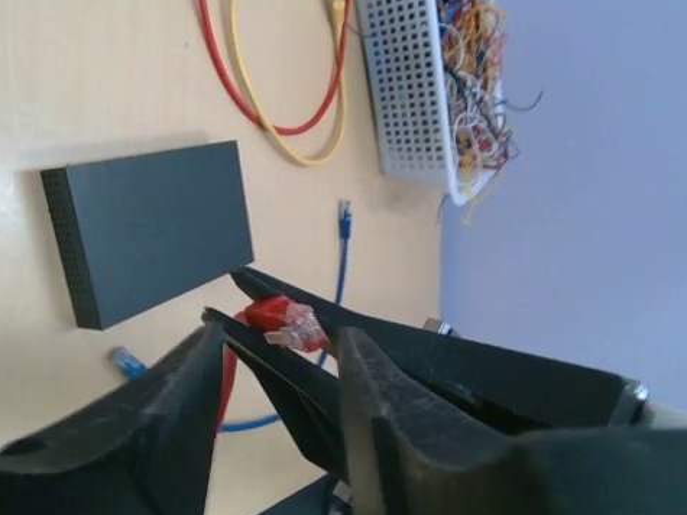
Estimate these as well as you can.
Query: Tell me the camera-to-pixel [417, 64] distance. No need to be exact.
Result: 25 inches.
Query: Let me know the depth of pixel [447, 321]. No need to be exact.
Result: 37 inches.
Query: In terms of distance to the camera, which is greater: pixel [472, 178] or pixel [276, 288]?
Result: Pixel [472, 178].
